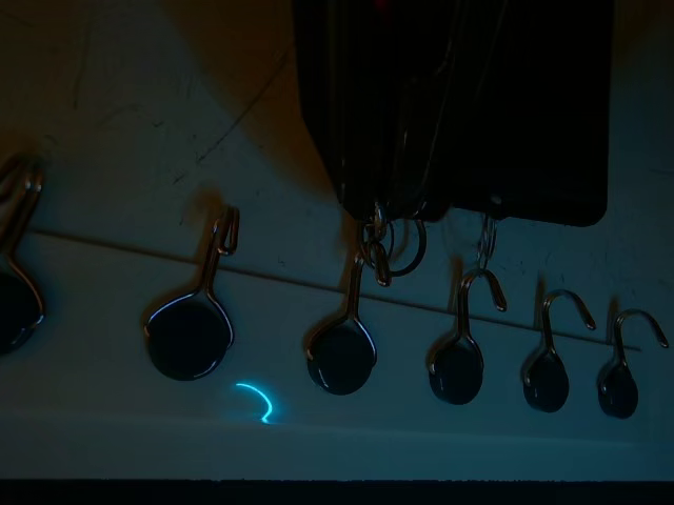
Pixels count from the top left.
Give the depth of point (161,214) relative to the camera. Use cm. About 10.4 cm.
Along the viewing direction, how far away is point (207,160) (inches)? About 4.2 in.
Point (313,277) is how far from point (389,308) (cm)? About 2.7 cm.
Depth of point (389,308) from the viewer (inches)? About 5.1 in.
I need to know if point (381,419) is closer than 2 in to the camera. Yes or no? No.
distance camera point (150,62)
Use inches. About 4.0 in.
